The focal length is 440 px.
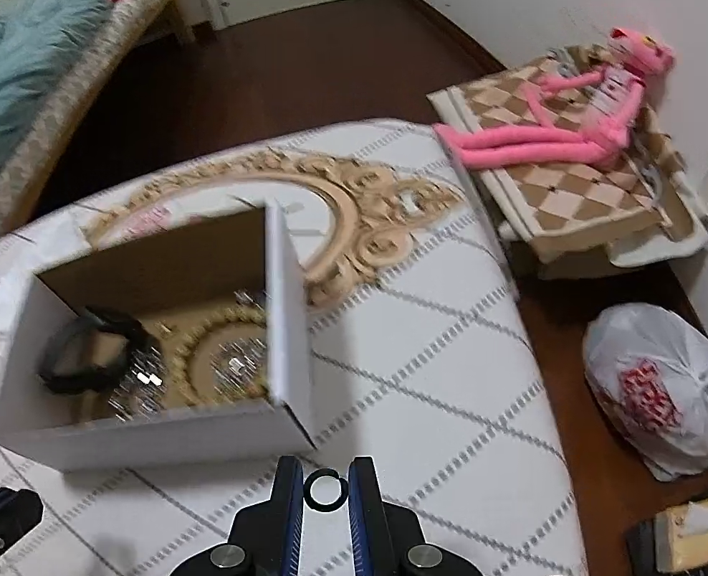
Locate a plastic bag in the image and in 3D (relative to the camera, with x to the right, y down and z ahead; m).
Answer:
(658, 394), at (0.388, 0.115, 0.451)

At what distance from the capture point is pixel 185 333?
0.891 feet

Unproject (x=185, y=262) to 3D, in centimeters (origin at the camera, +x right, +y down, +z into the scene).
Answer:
(-10.2, -1.8, 25.5)

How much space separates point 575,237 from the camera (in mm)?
578

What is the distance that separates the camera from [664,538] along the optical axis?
1.421 feet

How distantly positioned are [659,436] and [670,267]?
0.367 metres

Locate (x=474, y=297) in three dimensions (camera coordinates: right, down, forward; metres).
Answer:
(0.073, 0.004, 0.262)

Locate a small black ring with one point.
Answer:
(326,490)

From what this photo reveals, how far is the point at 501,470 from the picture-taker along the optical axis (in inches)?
7.83

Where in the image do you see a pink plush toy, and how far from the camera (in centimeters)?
(557,135), 68.0 centimeters

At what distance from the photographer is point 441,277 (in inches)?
10.79

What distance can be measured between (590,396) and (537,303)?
19.6 centimetres

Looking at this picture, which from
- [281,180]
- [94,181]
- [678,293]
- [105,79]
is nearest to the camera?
[281,180]

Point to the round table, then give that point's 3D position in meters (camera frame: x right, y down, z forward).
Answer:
(436,372), at (0.045, 0.045, 0.236)

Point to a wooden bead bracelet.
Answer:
(195, 365)

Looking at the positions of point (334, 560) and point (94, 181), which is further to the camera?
point (94, 181)

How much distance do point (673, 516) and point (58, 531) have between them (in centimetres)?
70.0

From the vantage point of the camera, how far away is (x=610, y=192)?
0.604 meters

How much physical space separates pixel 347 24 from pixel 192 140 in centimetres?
97.0

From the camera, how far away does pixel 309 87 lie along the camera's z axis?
134.8cm

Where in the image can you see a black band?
[84, 351]

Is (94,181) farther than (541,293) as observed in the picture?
Yes

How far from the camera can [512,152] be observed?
2.202 ft
